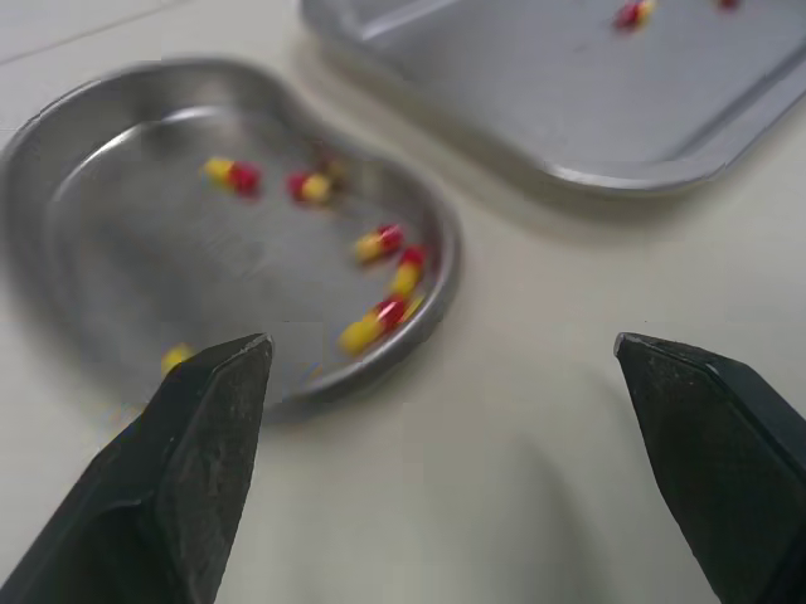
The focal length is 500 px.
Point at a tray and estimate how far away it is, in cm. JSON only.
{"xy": [146, 261], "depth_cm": 17.3}
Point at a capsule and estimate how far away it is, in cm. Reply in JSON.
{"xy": [384, 317], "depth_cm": 14.8}
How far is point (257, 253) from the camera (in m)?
0.174
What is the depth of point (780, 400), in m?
0.067
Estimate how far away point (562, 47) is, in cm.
25.3
